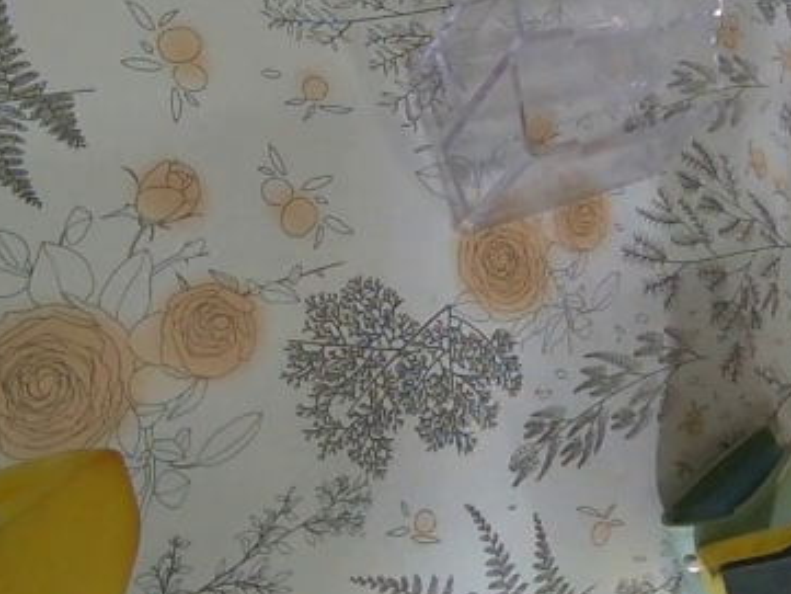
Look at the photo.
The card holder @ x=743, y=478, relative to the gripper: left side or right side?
Right.
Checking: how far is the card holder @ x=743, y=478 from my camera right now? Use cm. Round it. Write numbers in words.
Thirty-three centimetres.
